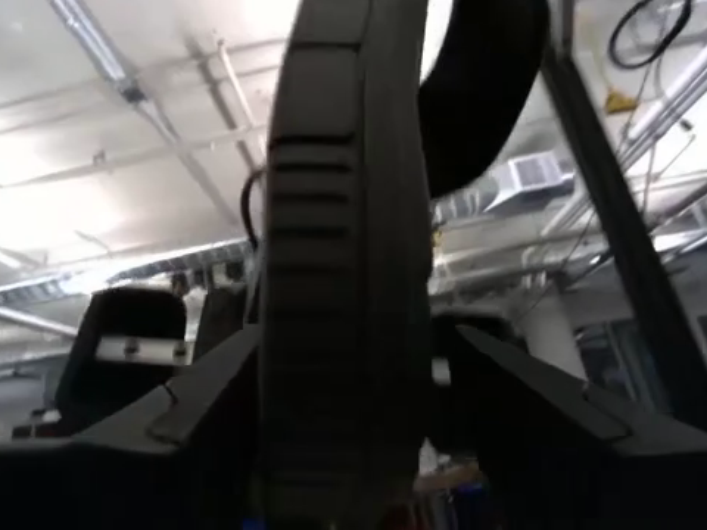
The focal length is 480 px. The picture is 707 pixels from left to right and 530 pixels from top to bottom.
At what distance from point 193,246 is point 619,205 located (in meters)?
4.185

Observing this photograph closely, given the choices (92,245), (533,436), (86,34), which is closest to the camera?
(533,436)

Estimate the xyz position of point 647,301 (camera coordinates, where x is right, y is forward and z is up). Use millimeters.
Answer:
(292, 496, -36)

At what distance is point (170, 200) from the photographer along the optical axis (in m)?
3.666

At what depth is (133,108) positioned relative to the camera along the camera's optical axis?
2.630m

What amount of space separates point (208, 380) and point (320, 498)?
0.095 feet

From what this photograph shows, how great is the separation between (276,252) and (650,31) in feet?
9.363

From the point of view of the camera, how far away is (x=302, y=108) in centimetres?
8.8

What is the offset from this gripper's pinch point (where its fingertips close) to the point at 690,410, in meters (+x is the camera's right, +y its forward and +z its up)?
(0.316, 0.361, -0.117)

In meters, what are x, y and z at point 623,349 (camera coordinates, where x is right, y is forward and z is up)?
(2.629, 4.828, -0.829)

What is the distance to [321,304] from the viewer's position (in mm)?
81

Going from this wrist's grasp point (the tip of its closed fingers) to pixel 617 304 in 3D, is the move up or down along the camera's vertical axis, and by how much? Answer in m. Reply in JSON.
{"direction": "down", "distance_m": 0.380}

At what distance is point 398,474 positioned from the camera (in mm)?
82

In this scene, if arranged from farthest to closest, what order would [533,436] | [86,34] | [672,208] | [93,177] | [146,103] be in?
1. [672,208]
2. [93,177]
3. [146,103]
4. [86,34]
5. [533,436]

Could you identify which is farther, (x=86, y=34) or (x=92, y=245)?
(x=92, y=245)

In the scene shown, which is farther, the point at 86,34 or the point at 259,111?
the point at 259,111

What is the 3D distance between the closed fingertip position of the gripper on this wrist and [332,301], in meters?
0.032

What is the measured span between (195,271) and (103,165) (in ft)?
5.277

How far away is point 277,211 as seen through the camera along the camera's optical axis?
0.273 ft

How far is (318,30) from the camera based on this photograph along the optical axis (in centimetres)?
9.3

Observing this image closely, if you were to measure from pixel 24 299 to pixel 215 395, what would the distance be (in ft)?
17.385

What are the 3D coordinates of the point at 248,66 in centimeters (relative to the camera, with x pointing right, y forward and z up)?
(-57.8, 256.8, 108.3)

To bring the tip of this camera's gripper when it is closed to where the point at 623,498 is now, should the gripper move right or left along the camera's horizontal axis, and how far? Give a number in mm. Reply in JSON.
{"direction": "right", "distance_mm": 30}

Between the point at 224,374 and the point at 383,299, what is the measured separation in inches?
1.16

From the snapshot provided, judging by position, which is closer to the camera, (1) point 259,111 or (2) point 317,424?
(2) point 317,424

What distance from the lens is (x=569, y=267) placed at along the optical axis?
5224 millimetres

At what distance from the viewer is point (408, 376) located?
0.081 meters
